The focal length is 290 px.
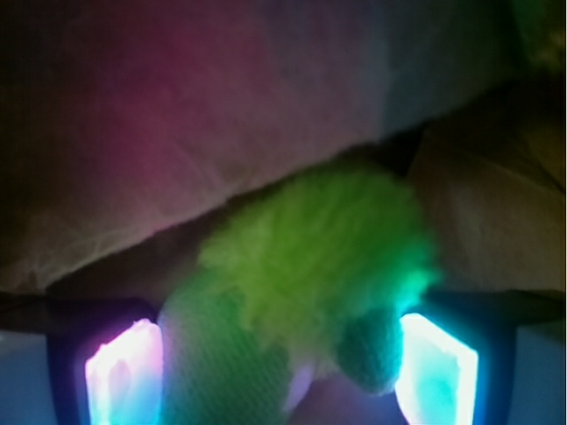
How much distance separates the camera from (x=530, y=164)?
68 millimetres

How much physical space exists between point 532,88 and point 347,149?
1.82 inches

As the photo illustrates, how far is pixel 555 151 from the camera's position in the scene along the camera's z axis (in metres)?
0.064

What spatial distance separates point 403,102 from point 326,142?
2.2 centimetres

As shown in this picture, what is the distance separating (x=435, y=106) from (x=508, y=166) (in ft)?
0.080

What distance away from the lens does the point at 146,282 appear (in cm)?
7.6

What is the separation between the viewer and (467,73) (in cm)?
6.7

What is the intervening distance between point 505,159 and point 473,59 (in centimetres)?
2.6

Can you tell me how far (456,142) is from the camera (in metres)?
0.074

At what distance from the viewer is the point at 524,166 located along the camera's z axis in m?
0.069

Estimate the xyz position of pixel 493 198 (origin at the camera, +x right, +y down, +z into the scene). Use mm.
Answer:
(56, -4, 69)

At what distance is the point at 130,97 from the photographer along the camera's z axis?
0.067 meters

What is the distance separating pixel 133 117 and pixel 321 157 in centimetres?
4.7

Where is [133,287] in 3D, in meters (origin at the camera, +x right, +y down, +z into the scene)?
(-0.036, 0.019, 0.076)

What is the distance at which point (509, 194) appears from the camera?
6.8 centimetres

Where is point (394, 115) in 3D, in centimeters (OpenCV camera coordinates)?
(3.2, -2.6, 7.3)

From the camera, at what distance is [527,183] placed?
6.8 cm
